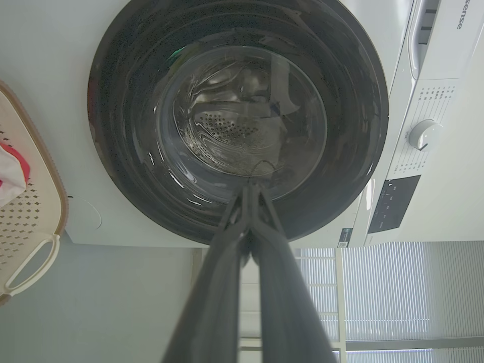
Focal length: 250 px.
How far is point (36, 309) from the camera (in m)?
0.542
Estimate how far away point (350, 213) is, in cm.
53.9
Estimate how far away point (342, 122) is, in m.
0.410
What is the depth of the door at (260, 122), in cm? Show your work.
True span ≈ 48.5 cm
Opposite edges: (89, 122), (387, 122)
Apparent span = 387 - 89 = 298 px
Distance from the camera = focal length · true span / apparent span = 250 · 48.5 / 298 = 40.7 cm
